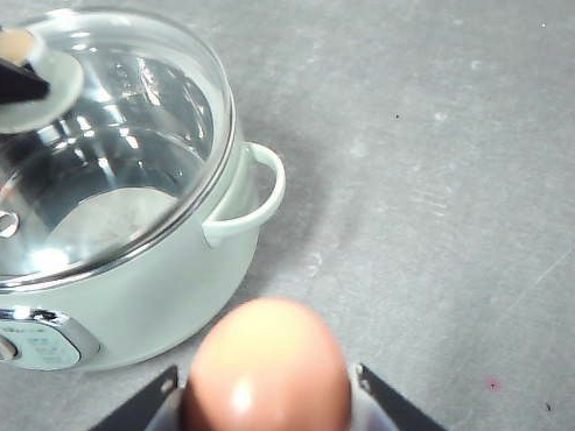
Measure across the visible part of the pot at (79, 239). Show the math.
Physical size ≈ 17.9 cm
Edges: (17, 107), (188, 337)
Size in pixels = √((188 - 17)² + (337 - 107)²) = 287 px
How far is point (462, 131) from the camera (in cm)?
49.3
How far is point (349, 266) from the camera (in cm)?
43.0
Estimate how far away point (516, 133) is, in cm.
48.4
